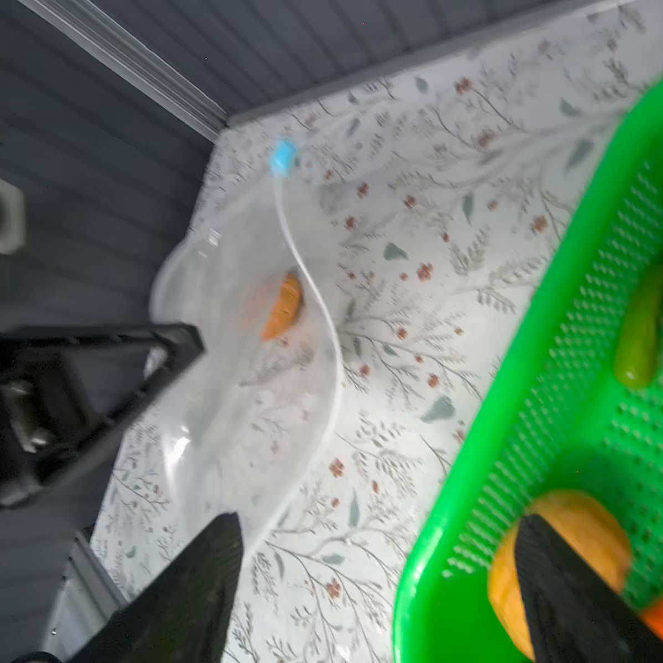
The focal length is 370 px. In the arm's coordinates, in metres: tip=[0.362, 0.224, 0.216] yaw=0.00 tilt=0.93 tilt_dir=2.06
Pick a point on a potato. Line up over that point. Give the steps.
Potato: at (574, 516)
Going straight down, the gripper lands at: (519, 487)
Offset right in the picture: about 0.028 m
Offset up in the picture: about -0.013 m
Picture right, in the arm's axes = (cos(yaw), sin(yaw)) = (cos(0.00), sin(0.00)) = (1.000, 0.000)
Picture up, in the arm's axes = (-sin(yaw), cos(yaw)) = (0.000, 1.000)
Move = offset right * picture right + offset up * picture up = 0.028 * (1.000, 0.000) + (-0.013) * (0.000, 1.000) = (0.028, -0.013) m
New position = tip + move = (0.362, 0.224) + (0.028, -0.013) = (0.390, 0.211) m
Distance to move = sqrt(0.028^2 + (-0.013)^2) = 0.031 m
Lined up already (within 0.02 m)? 0.031 >= 0.02, so no
